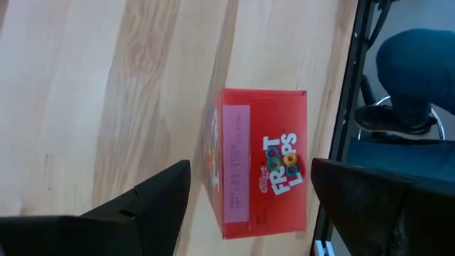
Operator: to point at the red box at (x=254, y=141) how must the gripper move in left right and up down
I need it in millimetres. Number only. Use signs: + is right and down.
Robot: (2, -14)
